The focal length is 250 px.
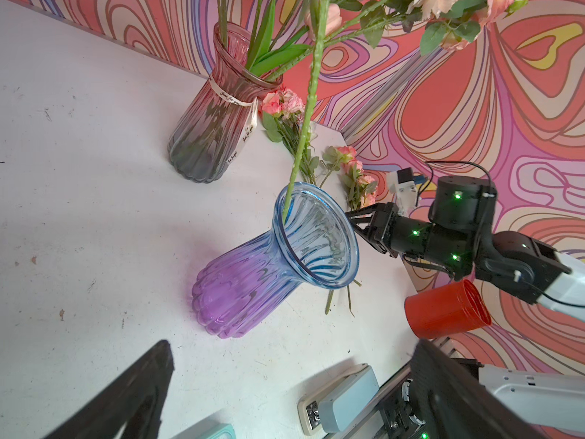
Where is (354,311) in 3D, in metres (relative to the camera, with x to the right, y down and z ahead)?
(0.133, 0.184, 0.529)

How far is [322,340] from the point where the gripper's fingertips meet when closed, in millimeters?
387

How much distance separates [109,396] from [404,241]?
40.0 cm

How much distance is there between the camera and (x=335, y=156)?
0.763 m

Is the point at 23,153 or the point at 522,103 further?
the point at 522,103

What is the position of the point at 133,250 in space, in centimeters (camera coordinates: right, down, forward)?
(-21.0, 3.8, 32.6)

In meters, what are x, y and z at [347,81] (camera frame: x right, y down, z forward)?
(0.177, -0.416, 0.785)

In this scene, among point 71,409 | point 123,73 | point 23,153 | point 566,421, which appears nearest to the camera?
point 71,409

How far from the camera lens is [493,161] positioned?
648 mm

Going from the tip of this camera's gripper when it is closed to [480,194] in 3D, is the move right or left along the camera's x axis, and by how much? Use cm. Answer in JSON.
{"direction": "right", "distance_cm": 24.4}

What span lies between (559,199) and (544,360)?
13.96 inches

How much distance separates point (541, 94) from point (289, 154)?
61.9cm

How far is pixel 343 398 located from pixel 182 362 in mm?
222

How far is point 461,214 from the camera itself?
0.329 metres

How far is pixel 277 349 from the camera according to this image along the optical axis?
0.386 metres

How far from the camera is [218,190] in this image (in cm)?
45.7

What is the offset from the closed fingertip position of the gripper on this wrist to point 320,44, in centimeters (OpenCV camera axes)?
(1.6, -14.0, 4.0)

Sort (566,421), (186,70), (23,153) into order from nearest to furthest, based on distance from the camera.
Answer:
(23,153), (566,421), (186,70)

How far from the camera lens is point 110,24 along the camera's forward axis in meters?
0.473

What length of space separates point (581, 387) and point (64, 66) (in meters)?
0.876

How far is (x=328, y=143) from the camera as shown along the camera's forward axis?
2.720 ft

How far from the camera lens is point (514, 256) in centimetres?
31.0

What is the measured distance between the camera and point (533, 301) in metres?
0.312

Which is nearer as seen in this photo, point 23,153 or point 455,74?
point 23,153

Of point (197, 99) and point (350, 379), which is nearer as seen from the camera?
point (197, 99)

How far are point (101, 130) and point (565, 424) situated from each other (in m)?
0.771

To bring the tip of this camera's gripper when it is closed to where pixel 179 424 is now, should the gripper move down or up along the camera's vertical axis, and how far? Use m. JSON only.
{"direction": "down", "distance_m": 0.164}
